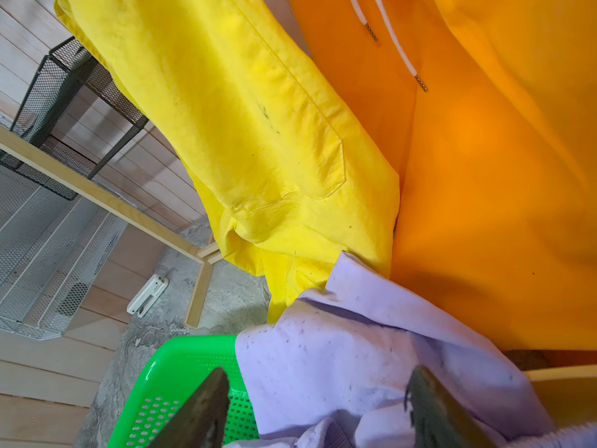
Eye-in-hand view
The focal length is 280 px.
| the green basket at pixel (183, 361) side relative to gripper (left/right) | left |
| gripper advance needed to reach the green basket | 19.4 cm |
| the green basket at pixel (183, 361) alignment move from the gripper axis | left by 18.7 cm, then down by 23.4 cm |
